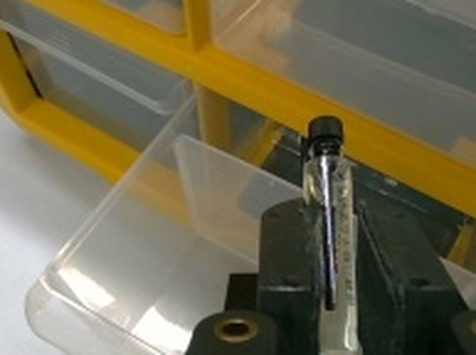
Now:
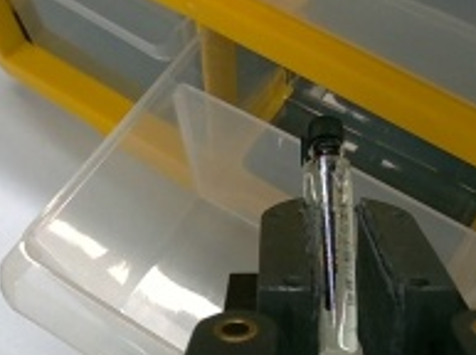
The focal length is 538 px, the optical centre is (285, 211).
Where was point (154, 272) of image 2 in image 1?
[158, 306]
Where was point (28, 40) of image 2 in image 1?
[39, 97]
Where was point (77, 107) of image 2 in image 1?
[85, 156]
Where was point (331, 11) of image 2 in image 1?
[310, 70]
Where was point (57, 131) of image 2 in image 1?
[66, 178]
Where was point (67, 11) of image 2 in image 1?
[77, 71]
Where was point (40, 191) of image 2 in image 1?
[53, 235]
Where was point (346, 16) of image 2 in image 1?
[322, 74]
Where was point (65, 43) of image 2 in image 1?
[74, 98]
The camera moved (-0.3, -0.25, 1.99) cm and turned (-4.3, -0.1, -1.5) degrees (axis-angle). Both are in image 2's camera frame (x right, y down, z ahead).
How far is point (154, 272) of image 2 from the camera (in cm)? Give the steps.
Match in image 1: (158, 306)
Lens distortion: small
Without the rotation = (158, 306) rotated by (4.3, 0.1, 1.5) degrees = (158, 262)
Disparity in y = 262 − 272 = -10 px
Pixels from centre = 262 − 211 = 51 px
Depth = (focal length × move down − pixels from centre × move ahead) / disparity = (538 × (-0.25) − 51 × 1.99) / (-10) = (-134.5 − 101.49) / (-10) = -235.99 / (-10) = 23.6 cm
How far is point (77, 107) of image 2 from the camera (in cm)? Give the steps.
Match in image 1: (85, 156)
Lens distortion: small
Without the rotation = (85, 156) rotated by (4.3, 0.1, 1.5) degrees = (86, 110)
Disparity in x = 86 − 77 = 9 px, too small to triangulate
Estimated depth ≈ 25.5 cm
